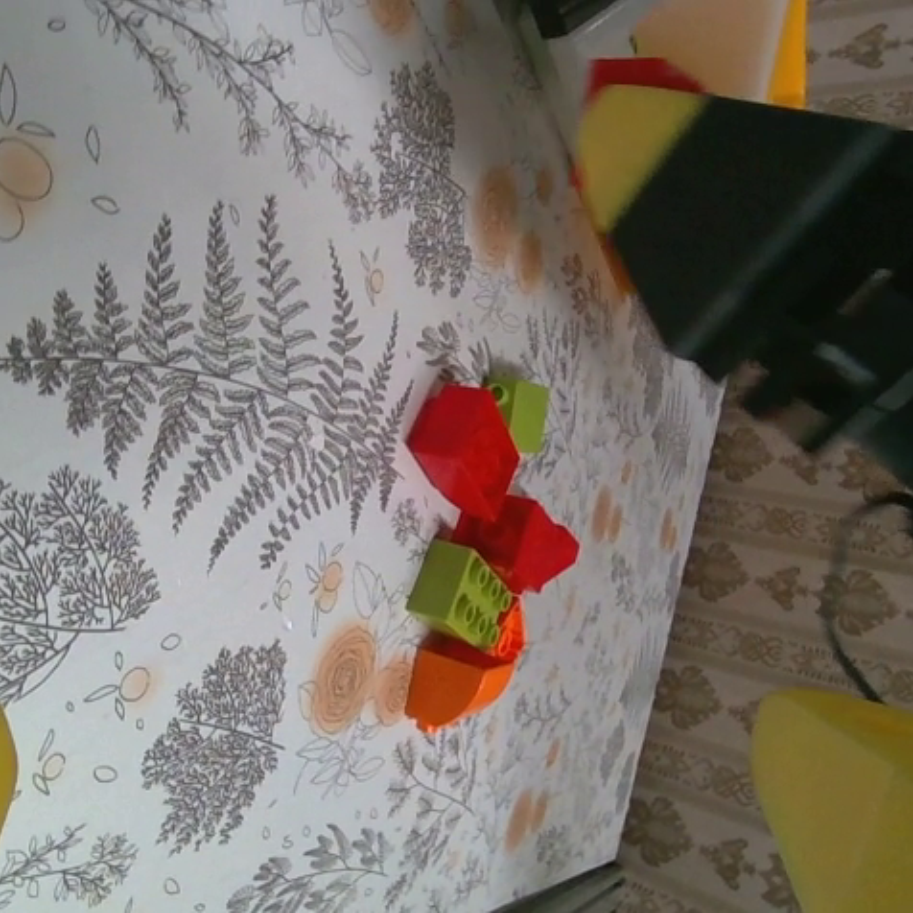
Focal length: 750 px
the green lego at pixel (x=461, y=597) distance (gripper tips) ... 0.205 m
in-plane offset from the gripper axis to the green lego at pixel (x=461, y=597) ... right 0.035 m and down 0.108 m
